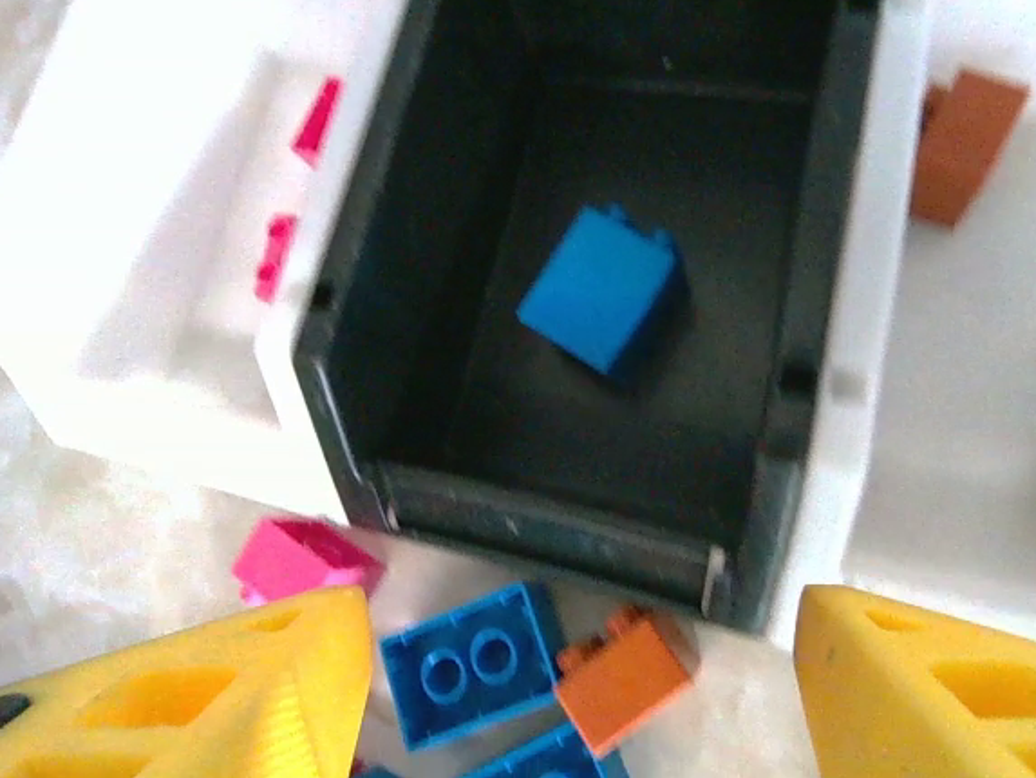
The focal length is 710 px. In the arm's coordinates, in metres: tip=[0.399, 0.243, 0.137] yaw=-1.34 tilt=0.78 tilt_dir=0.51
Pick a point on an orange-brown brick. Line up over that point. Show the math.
Orange-brown brick: pixel (970, 120)
Spot straight below the gripper: (676, 594)
Error right in the picture ≈ 0.086 m
Error up in the picture ≈ 0.122 m
Picture right, in the arm's axes = (cos(yaw), sin(yaw)) = (cos(-1.34), sin(-1.34)) = (0.229, -0.973)
Picture up, in the arm's axes = (-sin(yaw), cos(yaw)) = (0.973, 0.229)
Move = error right * picture right + error up * picture up = 0.086 * (0.229, -0.973) + 0.122 * (0.973, 0.229) = (0.138, -0.056) m
New position = tip + move = (0.399, 0.243) + (0.138, -0.056) = (0.537, 0.187) m
Length of the move = sqrt(0.138^2 + (-0.056)^2) = 0.149 m
Lined up already (within 0.02 m)? 0.149 >= 0.02, so no
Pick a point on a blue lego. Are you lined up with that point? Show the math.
Blue lego: pixel (467, 670)
Spot straight below the gripper: (676, 594)
Error right in the picture ≈ -0.062 m
Error up in the picture ≈ -0.021 m
Picture right, in the arm's axes = (cos(yaw), sin(yaw)) = (cos(-1.34), sin(-1.34)) = (0.229, -0.973)
Picture up, in the arm's axes = (-sin(yaw), cos(yaw)) = (0.973, 0.229)
Move = error right * picture right + error up * picture up = -0.062 * (0.229, -0.973) + (-0.021) * (0.973, 0.229) = (-0.035, 0.056) m
New position = tip + move = (0.399, 0.243) + (-0.035, 0.056) = (0.364, 0.299) m
Length of the move = sqrt((-0.035)^2 + 0.056^2) = 0.066 m
Lined up (within 0.02 m)? 0.066 >= 0.02, so no
